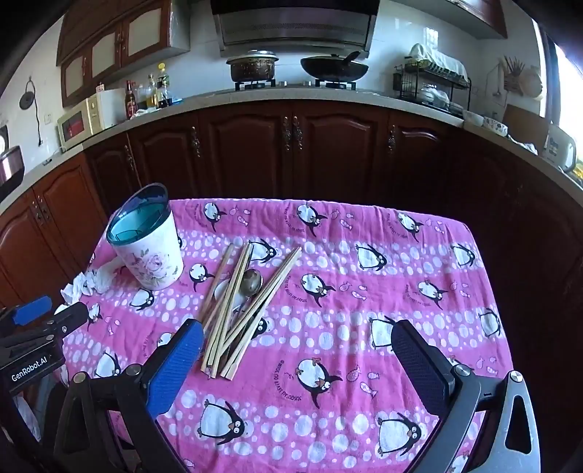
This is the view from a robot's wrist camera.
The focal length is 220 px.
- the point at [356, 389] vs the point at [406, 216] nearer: The point at [356, 389]
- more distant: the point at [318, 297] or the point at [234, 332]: The point at [318, 297]
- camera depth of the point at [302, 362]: 9.7 in
